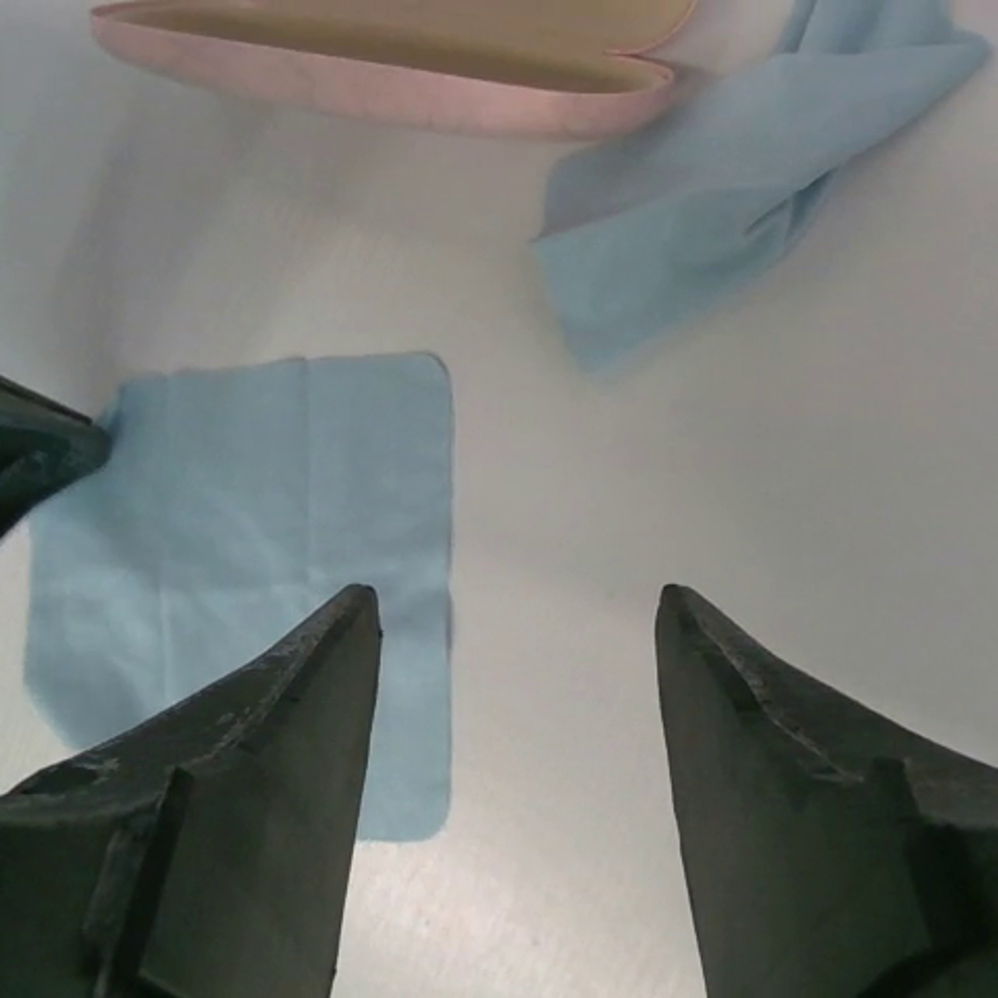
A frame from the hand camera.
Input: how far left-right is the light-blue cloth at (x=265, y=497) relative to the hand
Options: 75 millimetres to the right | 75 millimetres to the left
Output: 75 millimetres to the left
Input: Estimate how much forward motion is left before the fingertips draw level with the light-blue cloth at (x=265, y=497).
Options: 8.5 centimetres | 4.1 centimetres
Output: 8.5 centimetres
